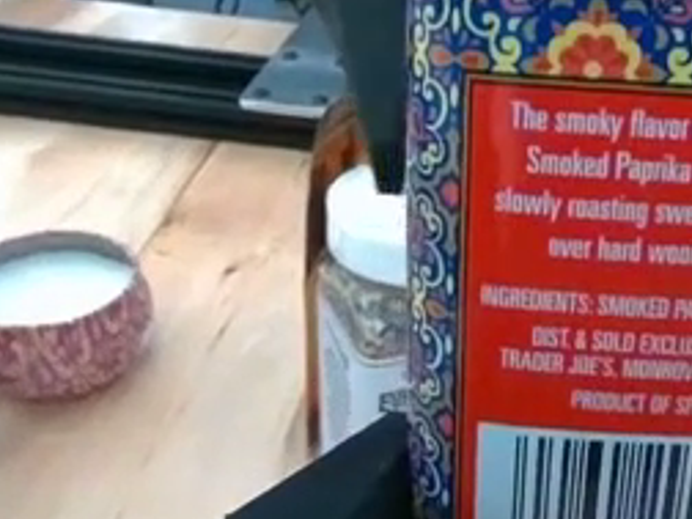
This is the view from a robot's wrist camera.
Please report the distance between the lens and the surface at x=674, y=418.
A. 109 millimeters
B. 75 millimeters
B
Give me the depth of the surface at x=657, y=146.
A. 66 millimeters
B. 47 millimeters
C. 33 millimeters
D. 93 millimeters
A
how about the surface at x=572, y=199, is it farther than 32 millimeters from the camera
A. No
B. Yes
B
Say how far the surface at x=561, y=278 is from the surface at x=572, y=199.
7 millimeters
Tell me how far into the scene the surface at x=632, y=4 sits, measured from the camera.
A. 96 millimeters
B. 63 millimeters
B
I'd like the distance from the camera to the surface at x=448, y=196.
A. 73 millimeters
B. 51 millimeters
A
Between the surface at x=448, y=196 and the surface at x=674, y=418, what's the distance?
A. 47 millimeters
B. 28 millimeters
B
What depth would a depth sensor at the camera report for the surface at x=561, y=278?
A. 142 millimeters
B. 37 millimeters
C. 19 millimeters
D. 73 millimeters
D
